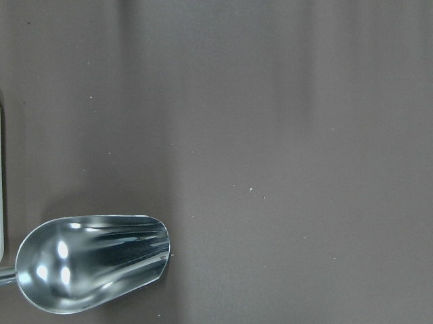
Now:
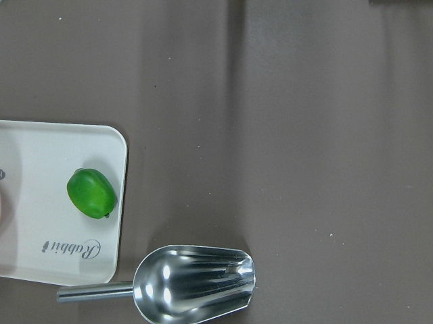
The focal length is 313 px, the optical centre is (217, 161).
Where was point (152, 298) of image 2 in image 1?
[46, 280]
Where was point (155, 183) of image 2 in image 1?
[42, 146]
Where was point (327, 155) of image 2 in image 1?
[243, 99]
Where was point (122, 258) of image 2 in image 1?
[11, 239]
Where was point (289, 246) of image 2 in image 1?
[206, 206]
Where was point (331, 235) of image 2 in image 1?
[251, 189]
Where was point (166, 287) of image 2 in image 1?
[64, 267]
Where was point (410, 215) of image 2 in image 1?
[333, 161]
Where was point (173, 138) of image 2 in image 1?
[59, 89]
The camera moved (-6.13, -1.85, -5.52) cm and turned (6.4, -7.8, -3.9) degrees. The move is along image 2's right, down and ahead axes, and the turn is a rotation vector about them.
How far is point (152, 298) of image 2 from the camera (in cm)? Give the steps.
In image 1: (46, 280)
Lens distortion: small
With the camera's turn undone = (46, 280) rotated by (-6.4, 7.8, 3.9) degrees = (83, 302)
Parallax in x = 83 - 152 = -69 px
Pixels from centre = 83 - 217 = -134 px
Depth = (focal length × move right - pixels from centre × move ahead) / parallax = (313 × (-6.13) - (-134) × (-5.52)) / (-69) = (-1918.69 - 739.68) / (-69) = -2658.37 / (-69) = 38.5 cm
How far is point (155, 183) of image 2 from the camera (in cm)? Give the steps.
In image 1: (42, 146)
Lens distortion: small
With the camera's turn undone = (42, 146) rotated by (-6.4, 7.8, 3.9) degrees = (95, 171)
Parallax in x = 95 - 155 = -60 px
Pixels from centre = 95 - 217 = -122 px
Depth = (focal length × move right - pixels from centre × move ahead) / parallax = (313 × (-6.13) - (-122) × (-5.52)) / (-60) = (-1918.69 - 673.44) / (-60) = -2592.13 / (-60) = 43.2 cm
